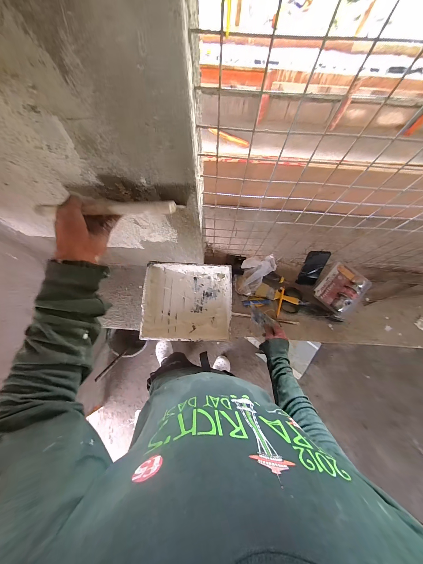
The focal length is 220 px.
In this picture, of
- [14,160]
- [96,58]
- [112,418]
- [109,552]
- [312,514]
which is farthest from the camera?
[112,418]

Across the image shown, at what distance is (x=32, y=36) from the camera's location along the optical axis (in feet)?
0.657

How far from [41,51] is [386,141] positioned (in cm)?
262.2

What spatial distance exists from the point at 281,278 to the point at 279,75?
1.781 meters

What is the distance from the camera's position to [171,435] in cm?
26.8

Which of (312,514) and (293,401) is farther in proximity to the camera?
(293,401)

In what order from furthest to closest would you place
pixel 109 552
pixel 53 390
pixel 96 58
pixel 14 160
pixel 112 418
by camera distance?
pixel 112 418 > pixel 14 160 > pixel 53 390 > pixel 96 58 > pixel 109 552

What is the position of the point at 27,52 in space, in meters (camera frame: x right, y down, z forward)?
(-0.182, -0.226, 0.212)

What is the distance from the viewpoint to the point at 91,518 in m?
0.178

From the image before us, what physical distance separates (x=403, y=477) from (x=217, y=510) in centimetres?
191.0

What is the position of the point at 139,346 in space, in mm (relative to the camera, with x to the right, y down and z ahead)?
(-430, 386, 1286)

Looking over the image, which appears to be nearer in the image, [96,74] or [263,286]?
[96,74]

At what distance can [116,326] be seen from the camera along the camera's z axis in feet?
2.811

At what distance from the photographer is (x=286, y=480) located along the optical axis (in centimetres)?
20.9

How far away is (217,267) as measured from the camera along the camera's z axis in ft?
2.743

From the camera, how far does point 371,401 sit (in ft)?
4.568

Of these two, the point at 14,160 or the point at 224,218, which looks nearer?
the point at 14,160

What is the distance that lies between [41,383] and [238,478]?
0.287m

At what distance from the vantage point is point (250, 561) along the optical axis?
145 millimetres

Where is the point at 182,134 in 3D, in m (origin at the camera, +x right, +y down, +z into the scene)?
(-0.038, -0.196, 0.285)

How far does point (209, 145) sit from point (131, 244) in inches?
71.40

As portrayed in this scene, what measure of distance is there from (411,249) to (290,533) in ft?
2.777

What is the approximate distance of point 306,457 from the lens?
0.243 m
